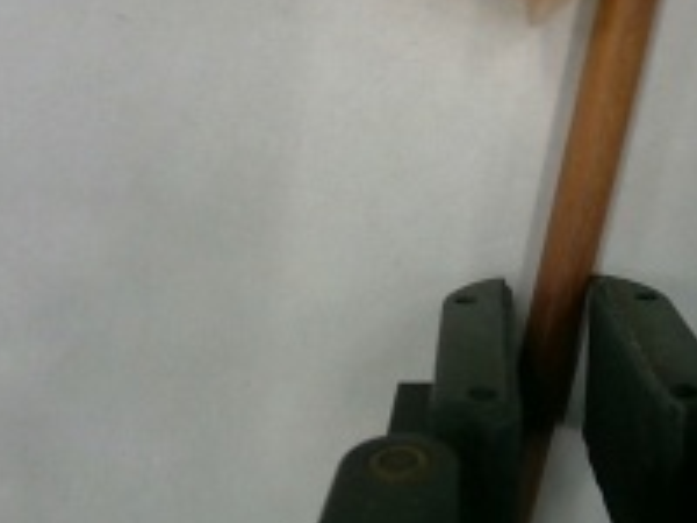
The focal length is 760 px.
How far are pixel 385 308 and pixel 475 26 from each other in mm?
42

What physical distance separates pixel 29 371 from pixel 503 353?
7.8 centimetres

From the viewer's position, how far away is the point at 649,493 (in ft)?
0.22

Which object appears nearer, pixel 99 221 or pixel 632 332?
pixel 632 332

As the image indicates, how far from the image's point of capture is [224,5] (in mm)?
114

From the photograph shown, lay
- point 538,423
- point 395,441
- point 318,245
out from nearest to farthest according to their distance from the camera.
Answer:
point 395,441
point 538,423
point 318,245

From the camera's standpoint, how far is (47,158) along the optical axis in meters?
0.12

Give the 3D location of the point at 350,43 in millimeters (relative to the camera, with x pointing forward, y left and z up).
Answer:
(111, -1, 31)

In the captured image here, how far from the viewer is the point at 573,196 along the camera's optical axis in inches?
4.08

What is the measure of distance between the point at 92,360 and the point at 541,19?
0.08m

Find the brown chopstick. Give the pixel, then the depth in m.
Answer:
[604,155], 0.102 m

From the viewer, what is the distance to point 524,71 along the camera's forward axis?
0.10 metres

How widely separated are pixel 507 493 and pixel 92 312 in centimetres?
7.4

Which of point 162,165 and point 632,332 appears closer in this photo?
point 632,332

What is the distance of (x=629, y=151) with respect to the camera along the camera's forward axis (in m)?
0.10

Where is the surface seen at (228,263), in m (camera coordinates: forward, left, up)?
(0.115, 0.017, 0.000)

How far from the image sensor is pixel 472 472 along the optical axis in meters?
0.07

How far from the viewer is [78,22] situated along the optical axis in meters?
0.12
